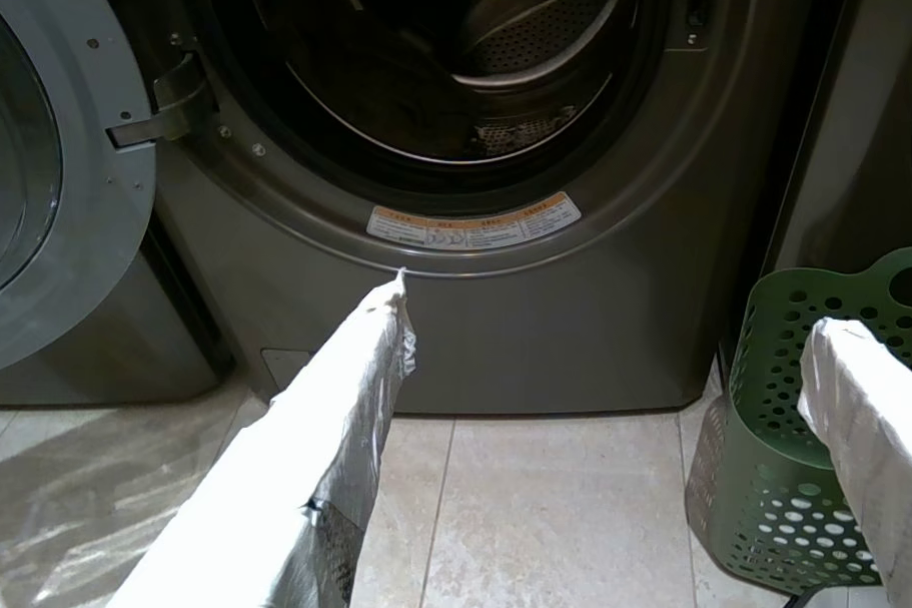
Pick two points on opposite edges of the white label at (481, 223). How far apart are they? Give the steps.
Actual size ≈ 24.5 cm
Edge pixels: (369, 233), (580, 215)
Apparent size = sqrt((580 - 369)^2 + (233 - 215)^2) = 212 px
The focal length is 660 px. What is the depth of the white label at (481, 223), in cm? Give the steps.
Distance from the camera = focal length * actual size / apparent size = 660 * 24.5 / 212 = 76.3 cm
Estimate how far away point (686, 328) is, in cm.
85.1
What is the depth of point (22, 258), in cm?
59.7
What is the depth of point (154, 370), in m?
0.94
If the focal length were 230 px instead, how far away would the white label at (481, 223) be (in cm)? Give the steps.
Distance from the camera = focal length * actual size / apparent size = 230 * 24.5 / 212 = 26.6 cm
